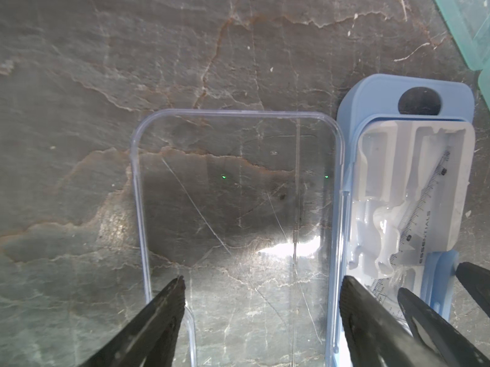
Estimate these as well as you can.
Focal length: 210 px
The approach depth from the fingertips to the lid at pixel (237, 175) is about 3.6 centimeters.
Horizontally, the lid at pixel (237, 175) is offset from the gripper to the left.
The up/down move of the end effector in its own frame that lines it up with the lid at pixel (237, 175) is 4.0 centimeters up.
